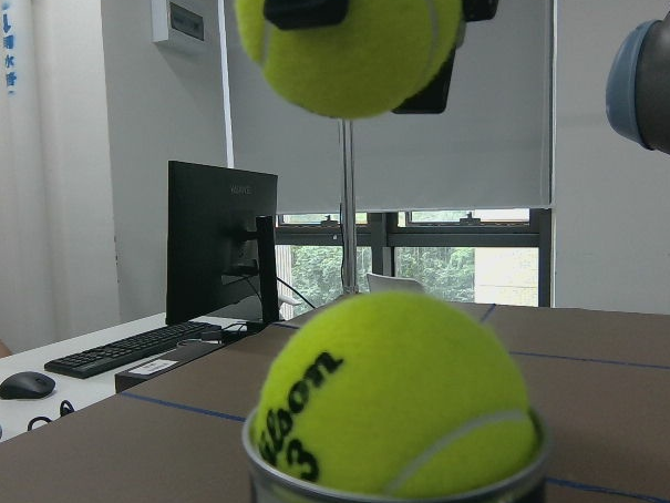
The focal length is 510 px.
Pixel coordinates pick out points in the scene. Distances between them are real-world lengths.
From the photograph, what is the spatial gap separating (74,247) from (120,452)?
197.9 centimetres

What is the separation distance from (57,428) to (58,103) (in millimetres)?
2020

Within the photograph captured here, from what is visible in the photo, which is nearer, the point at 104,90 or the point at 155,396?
the point at 155,396

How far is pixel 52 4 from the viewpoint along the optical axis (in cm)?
217.9

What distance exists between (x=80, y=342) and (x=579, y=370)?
120.7 centimetres

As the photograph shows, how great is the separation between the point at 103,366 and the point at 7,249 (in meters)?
1.607

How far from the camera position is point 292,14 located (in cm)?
14.5

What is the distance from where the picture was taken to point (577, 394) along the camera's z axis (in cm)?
68.5

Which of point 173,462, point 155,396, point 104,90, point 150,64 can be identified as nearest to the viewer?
point 173,462

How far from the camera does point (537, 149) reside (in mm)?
2344

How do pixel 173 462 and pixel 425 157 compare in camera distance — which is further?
pixel 425 157

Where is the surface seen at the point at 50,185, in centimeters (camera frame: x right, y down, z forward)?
(-127.3, -29.5, 229.8)

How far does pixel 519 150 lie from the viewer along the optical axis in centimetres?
237.4

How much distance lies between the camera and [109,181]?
7.160ft

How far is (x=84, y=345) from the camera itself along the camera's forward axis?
135.7cm

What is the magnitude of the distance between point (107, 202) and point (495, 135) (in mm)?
1766

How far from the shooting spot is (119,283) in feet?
7.343

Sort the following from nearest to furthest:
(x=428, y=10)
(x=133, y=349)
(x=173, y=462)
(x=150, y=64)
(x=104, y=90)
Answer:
1. (x=428, y=10)
2. (x=173, y=462)
3. (x=133, y=349)
4. (x=104, y=90)
5. (x=150, y=64)

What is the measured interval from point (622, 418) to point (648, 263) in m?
1.808

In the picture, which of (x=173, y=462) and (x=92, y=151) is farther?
(x=92, y=151)

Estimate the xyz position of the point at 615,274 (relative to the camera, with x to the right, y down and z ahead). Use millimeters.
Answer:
(1195, 97, 2190)

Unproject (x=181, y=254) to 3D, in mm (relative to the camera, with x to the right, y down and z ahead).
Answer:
(-298, 5, 995)

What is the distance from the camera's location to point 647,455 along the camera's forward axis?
1.715ft
